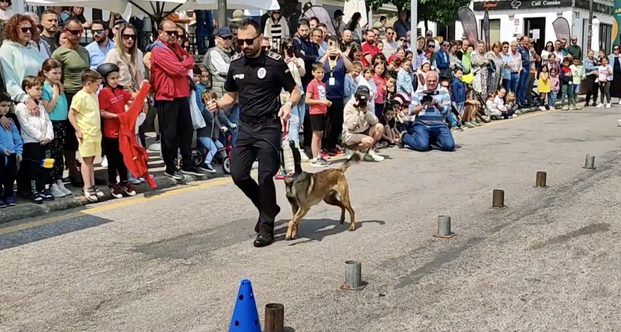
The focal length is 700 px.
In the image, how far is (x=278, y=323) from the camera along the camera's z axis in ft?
13.6

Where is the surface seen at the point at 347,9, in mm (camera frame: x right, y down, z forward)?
(2157, -9160, 40973)

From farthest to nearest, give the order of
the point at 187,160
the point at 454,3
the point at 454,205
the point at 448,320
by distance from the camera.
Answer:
the point at 454,3 → the point at 187,160 → the point at 454,205 → the point at 448,320

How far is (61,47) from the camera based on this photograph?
28.0 feet

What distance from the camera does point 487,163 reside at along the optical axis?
36.0 feet

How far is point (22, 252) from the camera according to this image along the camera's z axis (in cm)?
616

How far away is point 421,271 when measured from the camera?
5.49 metres

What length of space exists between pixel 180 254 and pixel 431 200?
3.35 metres

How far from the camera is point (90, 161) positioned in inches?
316

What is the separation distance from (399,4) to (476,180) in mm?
27177

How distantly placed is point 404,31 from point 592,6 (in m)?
19.3

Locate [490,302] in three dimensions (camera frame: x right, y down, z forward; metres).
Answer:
(1.25, 0.95, 4.83)

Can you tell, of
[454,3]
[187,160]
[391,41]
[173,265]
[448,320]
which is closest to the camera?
[448,320]

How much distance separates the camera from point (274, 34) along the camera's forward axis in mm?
18954

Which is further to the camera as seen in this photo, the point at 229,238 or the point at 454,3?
the point at 454,3

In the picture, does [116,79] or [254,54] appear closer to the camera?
[254,54]

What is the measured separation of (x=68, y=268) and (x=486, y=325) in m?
3.31

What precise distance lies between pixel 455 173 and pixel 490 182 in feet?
2.71

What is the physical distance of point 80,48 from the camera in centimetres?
889

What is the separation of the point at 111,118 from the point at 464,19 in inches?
732

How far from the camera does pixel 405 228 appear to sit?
6888 millimetres

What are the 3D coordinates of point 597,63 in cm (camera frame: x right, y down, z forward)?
(954, -340, 2290)

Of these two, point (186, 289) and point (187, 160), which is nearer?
point (186, 289)
